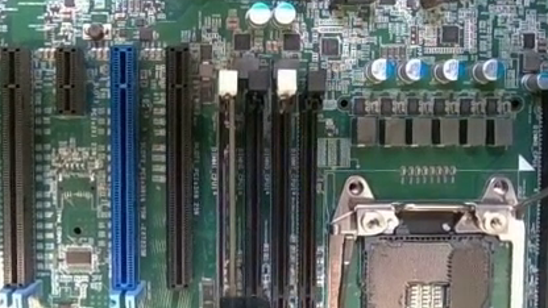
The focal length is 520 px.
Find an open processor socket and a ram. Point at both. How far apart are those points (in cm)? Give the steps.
Open processor socket: pixel (431, 295), depth ≈ 20.0 cm
Ram: pixel (228, 188), depth ≈ 19.9 cm
Difference across the image ≈ 8.9 cm
Depth difference = 20.0 - 19.9 = 0.1 cm
Total distance = sqrt(difference across the image^2 + depth difference^2) = sqrt(8.9^2 + 0.1^2) = 8.9 cm
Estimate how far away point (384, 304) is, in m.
0.20
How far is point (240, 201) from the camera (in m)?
0.20
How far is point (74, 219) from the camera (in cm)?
20.1
